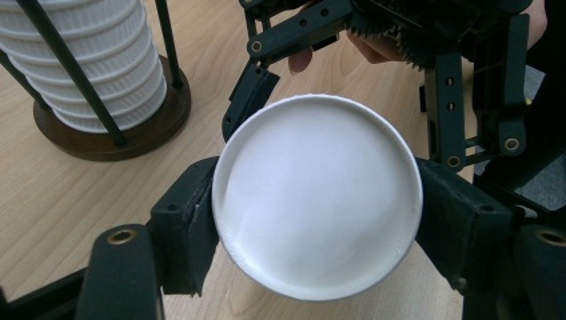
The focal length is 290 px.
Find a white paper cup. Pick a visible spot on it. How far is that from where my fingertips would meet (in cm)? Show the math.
Where the fingertips would meet: at (309, 176), depth ≈ 11.2 cm
White paper cup: at (317, 192), depth ≈ 8.0 cm
Ahead = object depth - fingertip depth = 8.0 - 11.2 = -3.2 cm
Right of the fingertips ≈ -0.1 cm
Down from the fingertips ≈ 0.3 cm
Total distance = √(ahead² + right² + down²) = √((-3.2)² + (-0.1)² + 0.3²) = 3.2 cm
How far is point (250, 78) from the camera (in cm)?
12.8
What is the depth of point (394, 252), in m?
0.076
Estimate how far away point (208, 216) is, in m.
0.082
